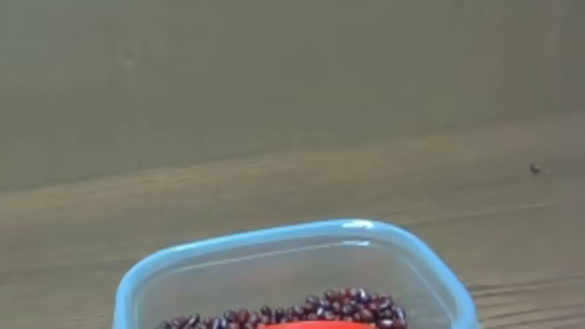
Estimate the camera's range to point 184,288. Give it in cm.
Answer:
Roughly 34.5cm from the viewpoint.
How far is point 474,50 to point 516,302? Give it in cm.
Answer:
Roughly 30.1cm in a straight line.
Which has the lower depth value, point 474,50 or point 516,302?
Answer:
Point 516,302 is closer to the camera.
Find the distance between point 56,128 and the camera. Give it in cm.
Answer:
Estimated at 58.0cm.
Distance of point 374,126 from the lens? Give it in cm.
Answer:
Close to 65.9cm.
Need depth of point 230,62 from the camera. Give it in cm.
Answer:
I'd say 59.7cm.
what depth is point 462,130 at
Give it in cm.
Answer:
67.2cm, roughly.
